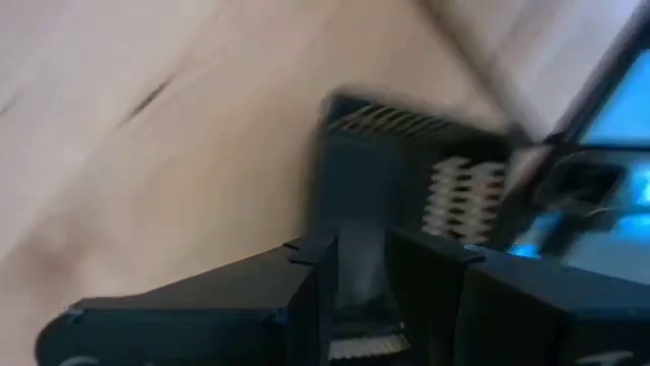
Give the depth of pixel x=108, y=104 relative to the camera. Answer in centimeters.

15.8cm

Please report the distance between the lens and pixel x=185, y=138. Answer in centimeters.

17.6cm

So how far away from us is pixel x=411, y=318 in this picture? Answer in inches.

3.1in

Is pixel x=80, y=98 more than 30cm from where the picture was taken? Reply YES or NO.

NO

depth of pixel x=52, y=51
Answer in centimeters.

14.6cm

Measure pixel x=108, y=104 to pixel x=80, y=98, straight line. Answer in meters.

0.011m

